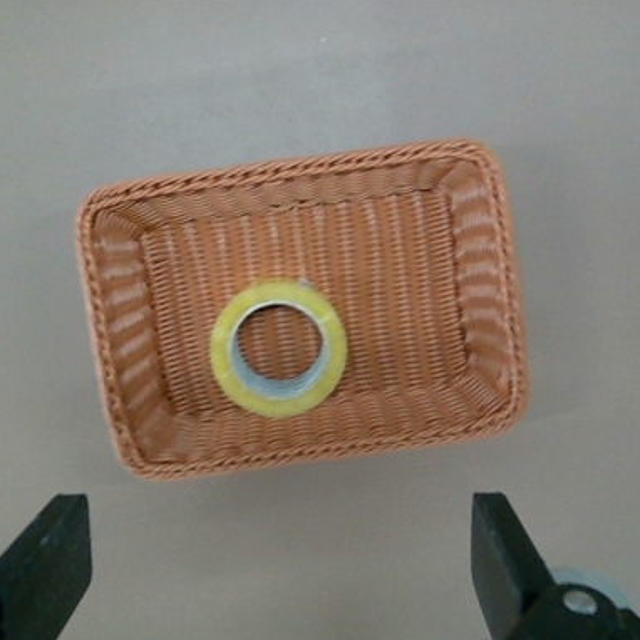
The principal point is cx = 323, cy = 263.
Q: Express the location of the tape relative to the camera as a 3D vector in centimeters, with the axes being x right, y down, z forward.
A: [-5.2, 10.9, 53.9]
